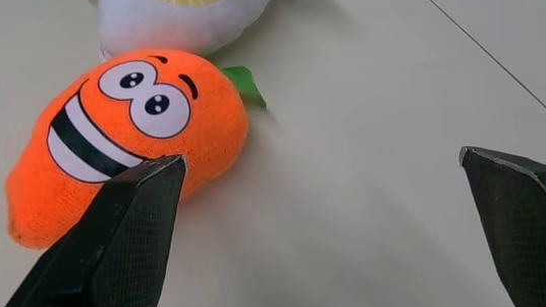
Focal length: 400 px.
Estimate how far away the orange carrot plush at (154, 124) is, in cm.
16.2
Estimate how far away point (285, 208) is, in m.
0.174
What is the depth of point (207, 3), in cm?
18.2
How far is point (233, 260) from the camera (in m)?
0.159
